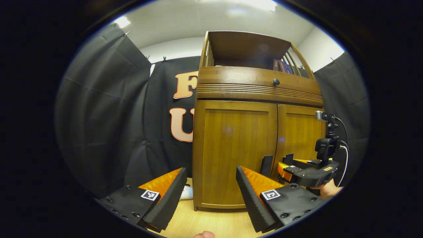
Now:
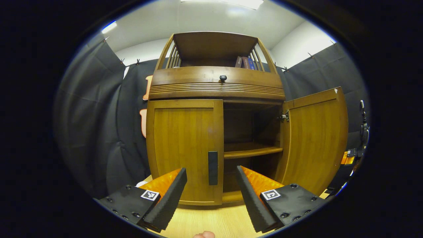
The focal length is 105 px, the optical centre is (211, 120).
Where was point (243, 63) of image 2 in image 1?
[279, 66]
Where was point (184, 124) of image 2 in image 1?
[240, 128]
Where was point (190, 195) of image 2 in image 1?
[232, 198]
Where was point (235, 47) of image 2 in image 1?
[270, 49]
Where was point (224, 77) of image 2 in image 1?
[277, 81]
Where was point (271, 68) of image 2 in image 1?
[309, 74]
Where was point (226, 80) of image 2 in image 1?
[278, 84]
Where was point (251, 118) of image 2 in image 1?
hidden
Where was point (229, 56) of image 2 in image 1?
[264, 59]
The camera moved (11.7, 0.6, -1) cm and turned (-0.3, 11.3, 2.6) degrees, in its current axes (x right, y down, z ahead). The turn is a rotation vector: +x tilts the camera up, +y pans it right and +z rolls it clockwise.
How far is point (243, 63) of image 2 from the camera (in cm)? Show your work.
Same point in image 1: (279, 66)
Lens distortion: too large to triangulate
Depth by eye ≈ 62.7 cm
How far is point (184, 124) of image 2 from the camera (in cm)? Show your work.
Same point in image 1: (240, 128)
Lens distortion: small
Corrected for the turn = (240, 128) rotated by (0.3, -11.3, -2.6) degrees = (219, 126)
Parallax in x = 219 - 184 = 35 px
Pixels from centre = 219 - 211 = 8 px
Depth = (focal length × move right - pixels from centre × move ahead) / parallax = (105 × 11.7 - 8 × (-1)) / 35 = (1228.5 - (-8)) / 35 = 1236.5 / 35 = 35.3 cm
